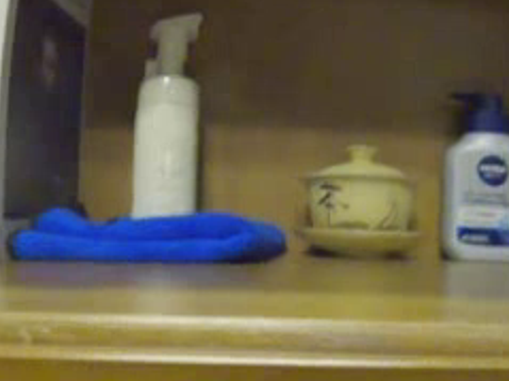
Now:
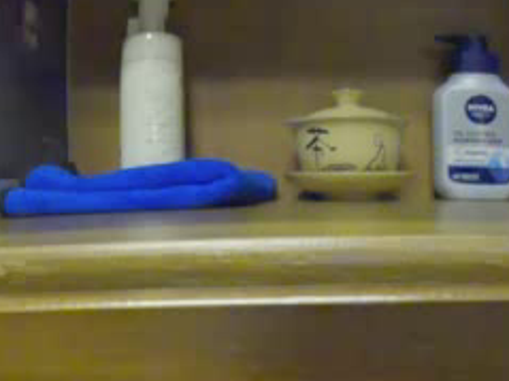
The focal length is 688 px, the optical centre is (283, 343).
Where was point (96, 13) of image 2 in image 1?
[114, 51]
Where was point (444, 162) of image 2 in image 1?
[453, 223]
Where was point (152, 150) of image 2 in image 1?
[164, 197]
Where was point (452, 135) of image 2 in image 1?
[463, 195]
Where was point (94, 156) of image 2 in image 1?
[105, 199]
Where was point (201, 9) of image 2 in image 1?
[219, 52]
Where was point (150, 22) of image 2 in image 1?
[168, 65]
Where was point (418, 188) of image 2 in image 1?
[427, 248]
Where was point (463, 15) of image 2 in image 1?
[479, 69]
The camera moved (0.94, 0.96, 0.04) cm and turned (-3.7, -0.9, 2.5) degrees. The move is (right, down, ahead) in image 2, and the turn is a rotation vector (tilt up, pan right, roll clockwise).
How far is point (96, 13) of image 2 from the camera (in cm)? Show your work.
Match in image 1: (114, 51)
Lens distortion: too large to triangulate
Depth by eye ~ 45.6 cm
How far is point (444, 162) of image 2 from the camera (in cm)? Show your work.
Match in image 1: (453, 223)
Lens distortion: too large to triangulate
Depth by eye ~ 45.5 cm
